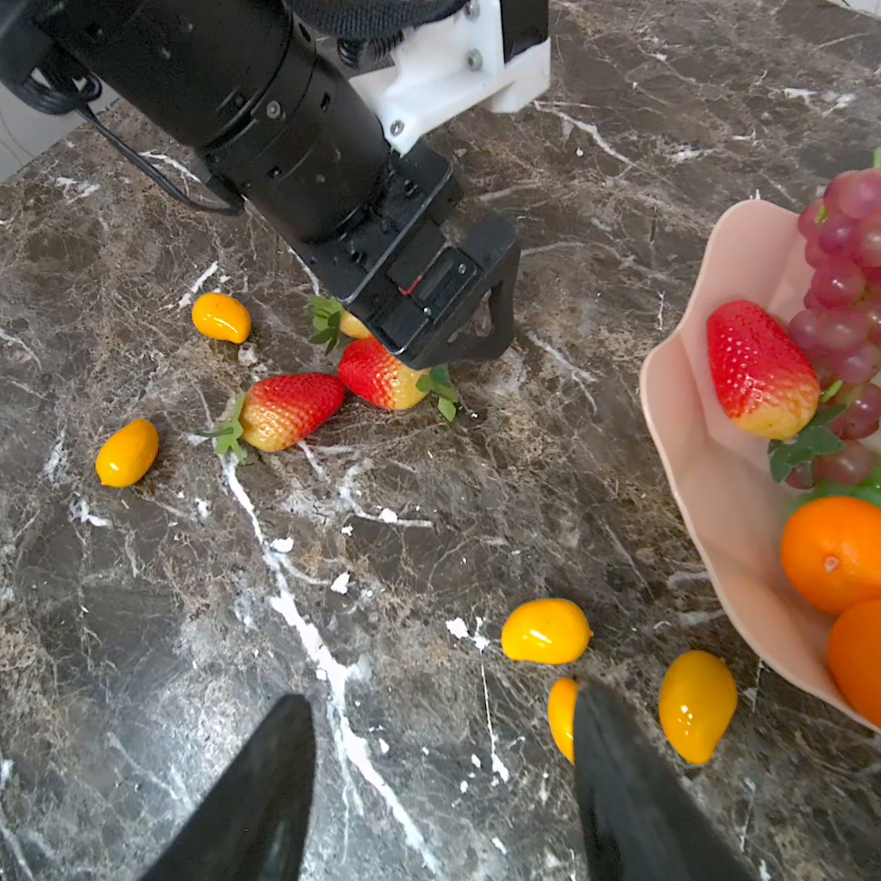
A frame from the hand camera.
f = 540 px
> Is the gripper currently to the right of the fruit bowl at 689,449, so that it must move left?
nope
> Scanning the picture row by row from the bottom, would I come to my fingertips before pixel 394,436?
yep
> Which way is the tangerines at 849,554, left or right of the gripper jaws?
right
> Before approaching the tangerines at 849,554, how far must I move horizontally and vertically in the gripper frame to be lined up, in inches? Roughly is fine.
right: 6 in; down: 2 in
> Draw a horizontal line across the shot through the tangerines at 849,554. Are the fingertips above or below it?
below
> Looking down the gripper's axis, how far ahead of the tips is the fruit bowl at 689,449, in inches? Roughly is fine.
6 in
